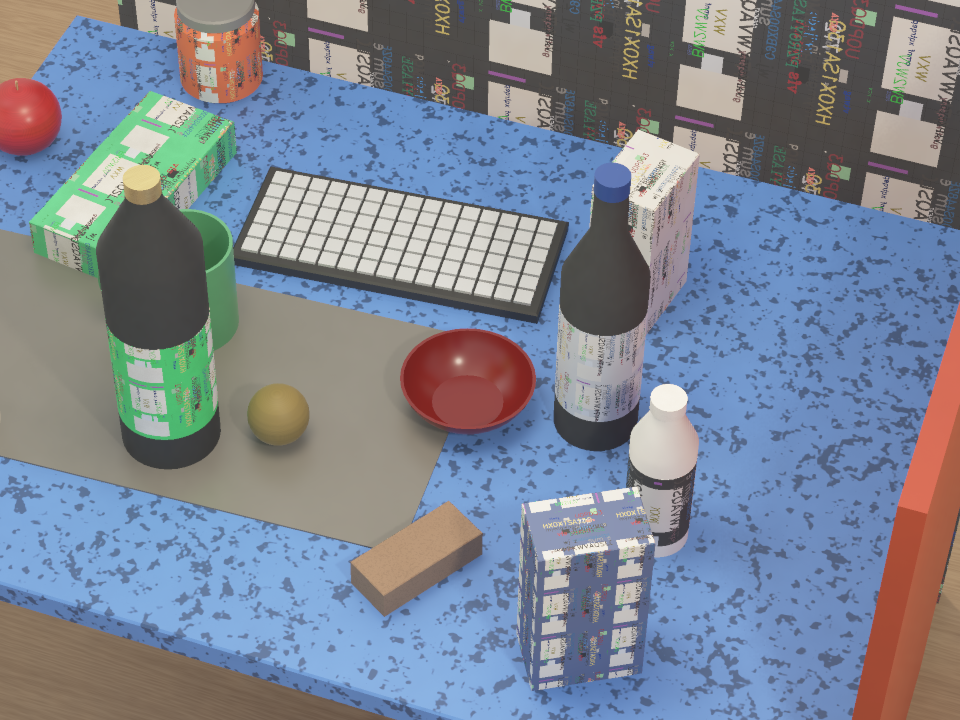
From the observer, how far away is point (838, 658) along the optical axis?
207.7cm

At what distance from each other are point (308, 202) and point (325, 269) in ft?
0.295

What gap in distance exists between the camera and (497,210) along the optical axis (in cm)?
241.4

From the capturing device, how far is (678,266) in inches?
91.67

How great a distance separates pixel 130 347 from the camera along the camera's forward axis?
6.868 ft

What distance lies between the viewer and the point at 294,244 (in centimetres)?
237.6

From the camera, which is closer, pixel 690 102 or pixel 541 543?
pixel 541 543

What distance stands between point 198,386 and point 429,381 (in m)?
0.230

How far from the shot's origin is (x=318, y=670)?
2.062m

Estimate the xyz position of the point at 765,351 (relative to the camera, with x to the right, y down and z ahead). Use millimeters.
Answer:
(264, -8, 2312)

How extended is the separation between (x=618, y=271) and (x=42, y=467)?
1.784ft

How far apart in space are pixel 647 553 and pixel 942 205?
767mm

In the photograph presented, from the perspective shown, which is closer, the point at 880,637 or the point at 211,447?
the point at 880,637

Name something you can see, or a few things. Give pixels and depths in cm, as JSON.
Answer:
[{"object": "bowl", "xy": [468, 380], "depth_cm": 227.4}, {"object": "bottle", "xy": [158, 327], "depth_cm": 207.0}]

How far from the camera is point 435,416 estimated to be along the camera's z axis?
2241 millimetres

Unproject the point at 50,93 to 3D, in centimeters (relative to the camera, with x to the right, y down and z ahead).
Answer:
(-42.1, -26.1, 245.3)

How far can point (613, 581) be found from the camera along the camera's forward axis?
6.436 ft

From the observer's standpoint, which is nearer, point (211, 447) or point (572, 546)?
point (572, 546)
